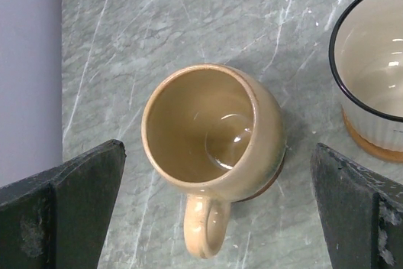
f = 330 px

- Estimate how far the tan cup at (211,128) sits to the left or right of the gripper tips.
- 0.010 m left
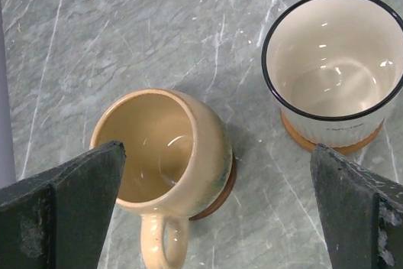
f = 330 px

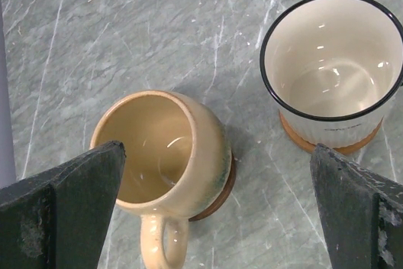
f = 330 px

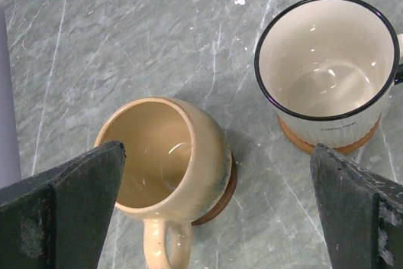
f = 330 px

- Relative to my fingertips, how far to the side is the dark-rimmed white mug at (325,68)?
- 0.085 m right
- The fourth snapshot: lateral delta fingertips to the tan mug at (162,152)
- 0.058 m left
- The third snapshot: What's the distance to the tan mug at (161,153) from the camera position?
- around 0.304 m
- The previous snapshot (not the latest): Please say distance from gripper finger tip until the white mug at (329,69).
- around 0.173 m
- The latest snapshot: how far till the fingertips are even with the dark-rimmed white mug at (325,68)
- around 0.118 m
